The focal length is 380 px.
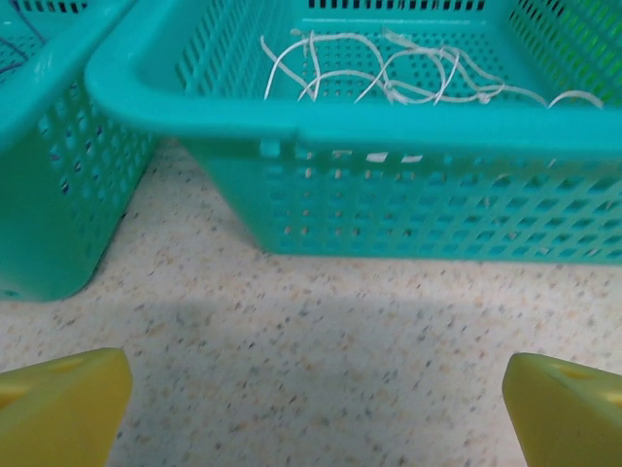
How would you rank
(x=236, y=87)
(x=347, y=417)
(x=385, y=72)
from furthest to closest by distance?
(x=385, y=72) > (x=236, y=87) > (x=347, y=417)

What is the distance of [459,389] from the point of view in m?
0.15

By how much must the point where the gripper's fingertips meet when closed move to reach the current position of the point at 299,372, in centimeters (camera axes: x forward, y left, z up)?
(6.2, 0.6, -2.3)

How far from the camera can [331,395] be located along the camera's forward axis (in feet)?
0.49

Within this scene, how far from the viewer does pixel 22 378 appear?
7.4 cm

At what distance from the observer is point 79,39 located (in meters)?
0.11

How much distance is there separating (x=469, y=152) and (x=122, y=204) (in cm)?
17.7

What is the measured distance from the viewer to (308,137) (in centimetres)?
8.7

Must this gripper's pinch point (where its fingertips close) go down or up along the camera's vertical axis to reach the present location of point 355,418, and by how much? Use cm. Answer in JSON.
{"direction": "down", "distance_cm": 3.7}

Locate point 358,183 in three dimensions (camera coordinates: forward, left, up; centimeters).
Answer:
(12.3, -1.5, 1.6)

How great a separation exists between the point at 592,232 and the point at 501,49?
0.25 meters

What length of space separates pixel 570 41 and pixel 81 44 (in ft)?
0.99

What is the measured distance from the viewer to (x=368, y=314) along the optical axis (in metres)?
0.17

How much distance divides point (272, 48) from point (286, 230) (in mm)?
175

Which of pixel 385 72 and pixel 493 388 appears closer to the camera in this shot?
pixel 493 388

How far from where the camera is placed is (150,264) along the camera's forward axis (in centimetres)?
18.8

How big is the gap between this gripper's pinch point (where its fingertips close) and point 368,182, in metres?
0.06

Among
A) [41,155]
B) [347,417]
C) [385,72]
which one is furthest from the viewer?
[385,72]

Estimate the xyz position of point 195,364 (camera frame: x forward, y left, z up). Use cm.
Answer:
(15.7, 4.8, -5.5)

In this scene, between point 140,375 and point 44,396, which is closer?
point 44,396

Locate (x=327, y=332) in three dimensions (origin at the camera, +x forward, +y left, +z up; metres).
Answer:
(0.167, -0.007, -0.044)

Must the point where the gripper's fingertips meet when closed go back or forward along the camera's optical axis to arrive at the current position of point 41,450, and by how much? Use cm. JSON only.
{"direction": "back", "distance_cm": 2.7}

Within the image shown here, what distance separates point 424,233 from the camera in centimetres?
15.6

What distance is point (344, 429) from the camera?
0.14m

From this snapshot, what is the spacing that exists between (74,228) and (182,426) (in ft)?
0.29

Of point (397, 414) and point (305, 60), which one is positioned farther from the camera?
point (305, 60)

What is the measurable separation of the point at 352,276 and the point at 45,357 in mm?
138
